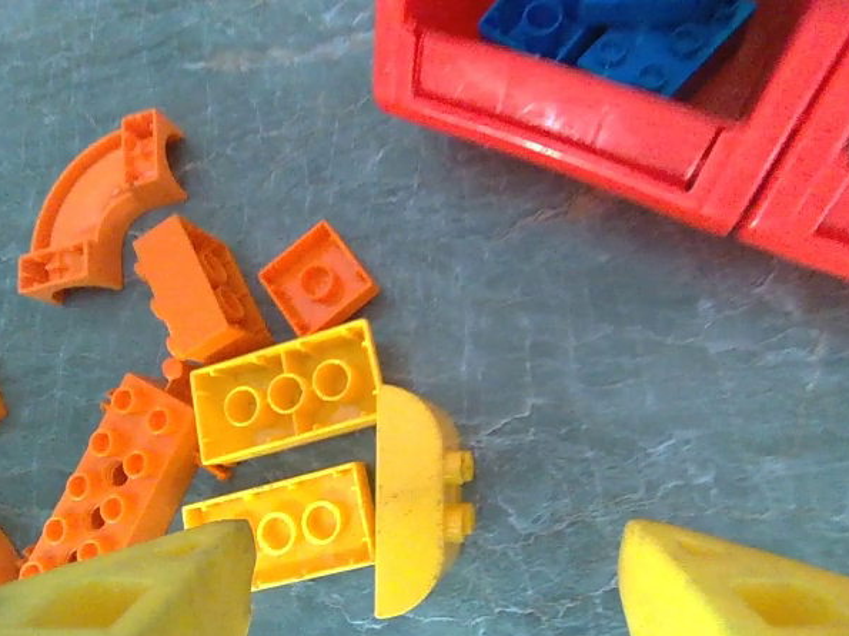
Were the loose legos seen at (281, 392) and the arch seen at (103, 200) swapped, would the camera then see the arch seen at (103, 200) to the right or left of the loose legos seen at (281, 392)?
A: left B: right
B
Gripper shoves the arch seen at (103, 200) sideways, camera view: which way does it go, left or right?
A: left B: right
A
